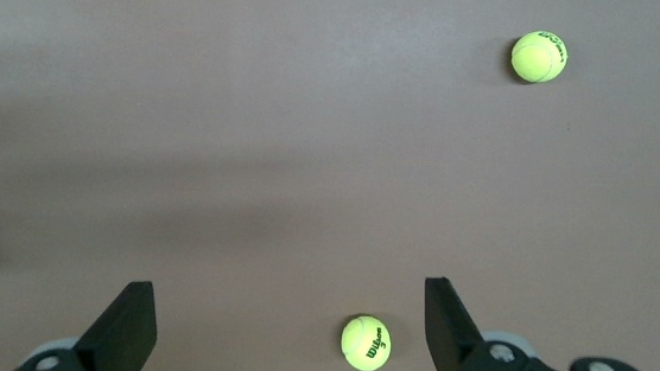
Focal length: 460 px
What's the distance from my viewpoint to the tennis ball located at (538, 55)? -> 0.583 meters
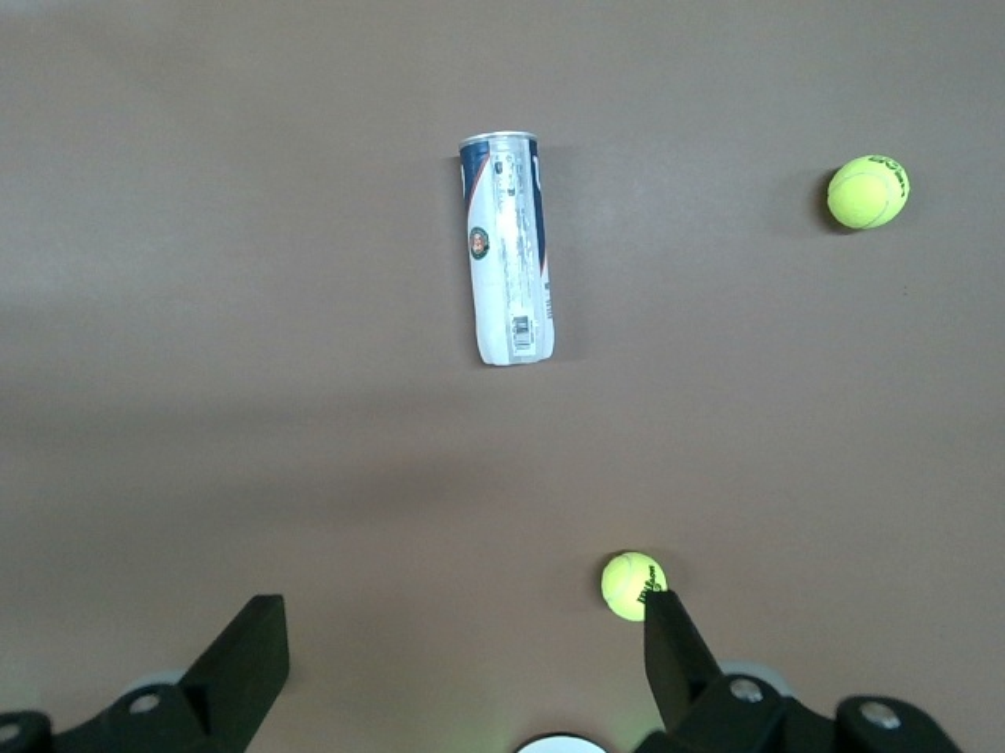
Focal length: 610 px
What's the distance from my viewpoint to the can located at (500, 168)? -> 0.547 meters
